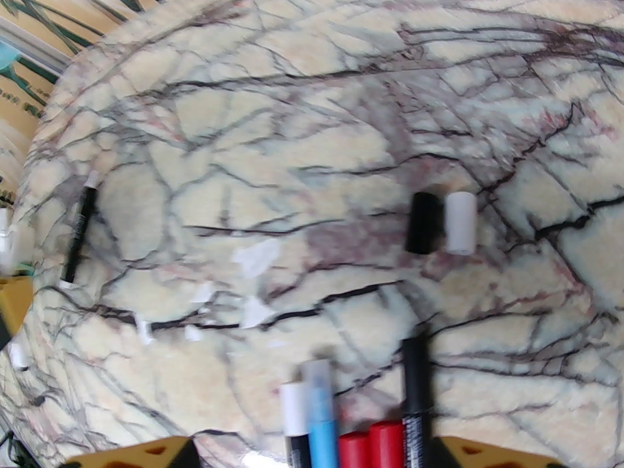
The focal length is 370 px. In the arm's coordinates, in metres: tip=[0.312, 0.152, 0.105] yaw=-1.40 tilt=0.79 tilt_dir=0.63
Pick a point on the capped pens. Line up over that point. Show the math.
Capped pens: pixel (385, 447)
Spot straight below the gripper: (398, 382)
Error right in the picture: about -0.004 m
Error up in the picture: about -0.035 m
Picture right, in the arm's axes = (cos(yaw), sin(yaw)) = (cos(-1.40), sin(-1.40)) = (0.170, -0.985)
Picture up, in the arm's axes = (-sin(yaw), cos(yaw)) = (0.985, 0.170)
Move = error right * picture right + error up * picture up = -0.004 * (0.170, -0.985) + (-0.035) * (0.985, 0.170) = (-0.035, -0.002) m
Target = tip + move = (0.312, 0.152) + (-0.035, -0.002) = (0.277, 0.150) m
Distance to move = sqrt((-0.035)^2 + (-0.002)^2) = 0.035 m
Lined up to begin with (within 0.02 m)? 0.035 >= 0.02, so no
